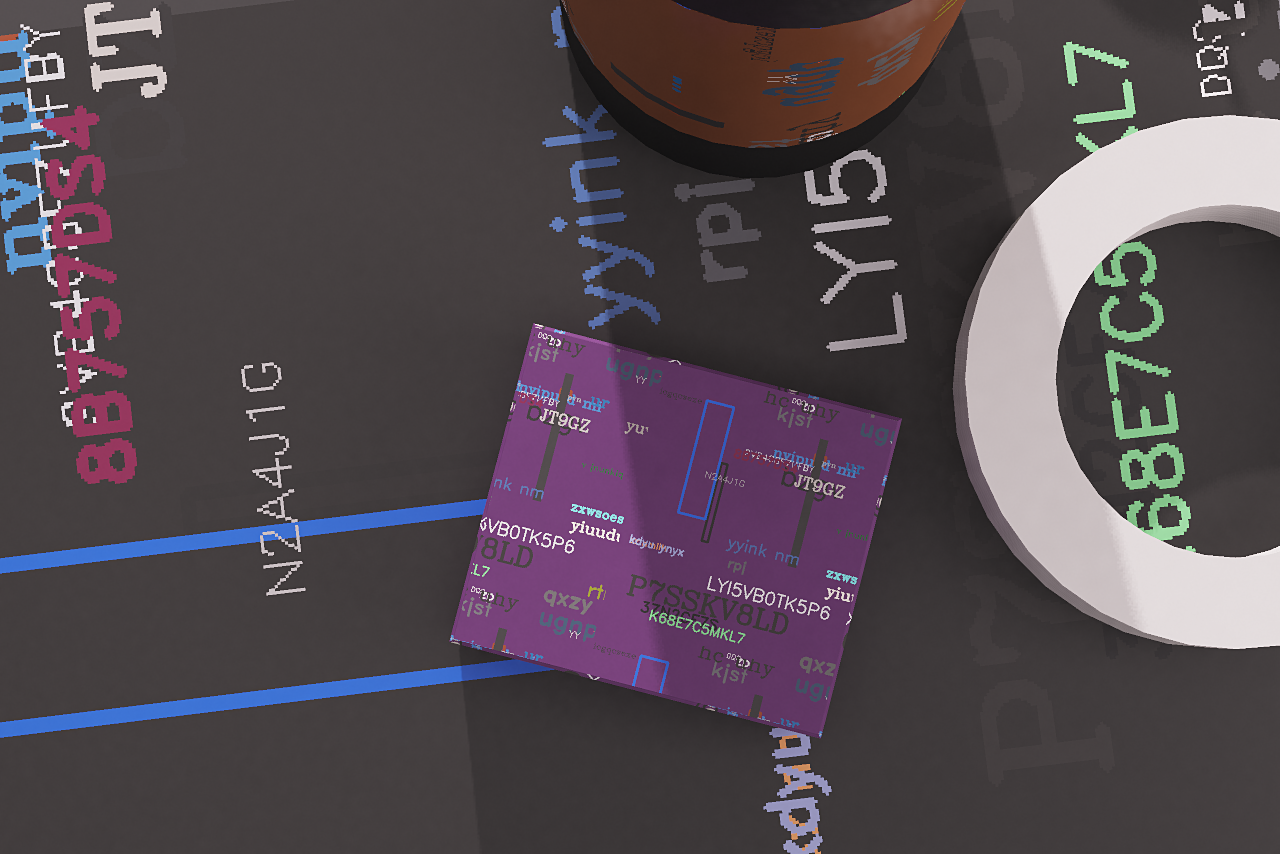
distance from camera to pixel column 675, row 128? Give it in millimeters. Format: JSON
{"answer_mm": 574}
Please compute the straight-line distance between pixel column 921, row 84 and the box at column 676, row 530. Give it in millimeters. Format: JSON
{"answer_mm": 115}
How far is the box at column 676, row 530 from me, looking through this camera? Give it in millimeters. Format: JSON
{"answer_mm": 581}
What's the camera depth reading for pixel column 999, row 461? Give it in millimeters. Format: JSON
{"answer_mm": 586}
